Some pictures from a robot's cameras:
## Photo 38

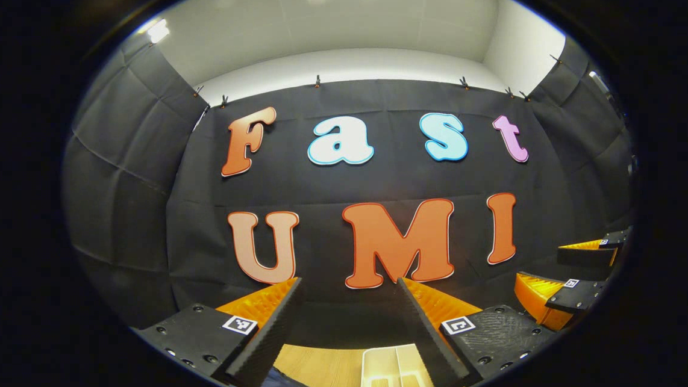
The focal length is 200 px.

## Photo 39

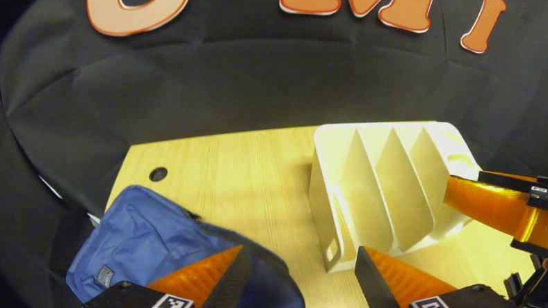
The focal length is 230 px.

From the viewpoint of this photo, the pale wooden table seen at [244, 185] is 0.540 m away.
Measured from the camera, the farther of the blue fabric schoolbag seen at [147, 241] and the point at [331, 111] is the point at [331, 111].
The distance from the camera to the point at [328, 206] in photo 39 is 0.343 m.
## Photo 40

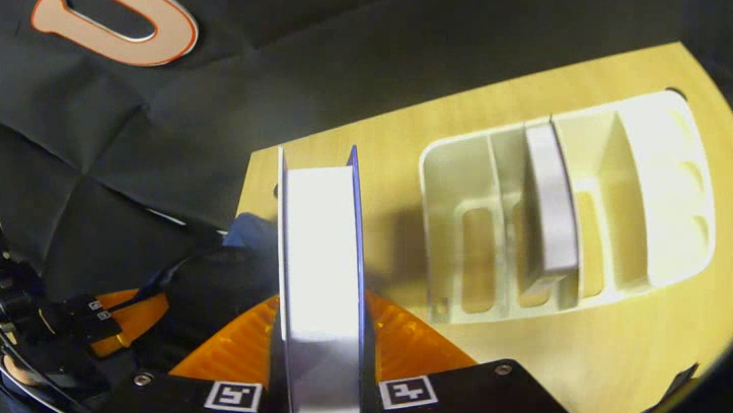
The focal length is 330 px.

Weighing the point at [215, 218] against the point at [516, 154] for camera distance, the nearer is the point at [516, 154].
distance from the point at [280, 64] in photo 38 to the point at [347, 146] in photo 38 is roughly 1.391 m
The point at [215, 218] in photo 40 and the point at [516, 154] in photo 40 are 0.991 m apart.
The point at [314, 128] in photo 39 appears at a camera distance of 0.691 m.
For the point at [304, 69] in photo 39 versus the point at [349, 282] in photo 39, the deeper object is the point at [304, 69] in photo 39.
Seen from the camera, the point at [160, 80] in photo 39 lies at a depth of 0.478 m.
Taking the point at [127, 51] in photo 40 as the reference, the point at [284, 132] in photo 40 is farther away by 0.346 m.
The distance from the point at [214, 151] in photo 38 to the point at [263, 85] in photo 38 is 0.817 m.
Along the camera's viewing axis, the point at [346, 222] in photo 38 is 0.648 m out.
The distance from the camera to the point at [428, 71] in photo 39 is 0.512 m.
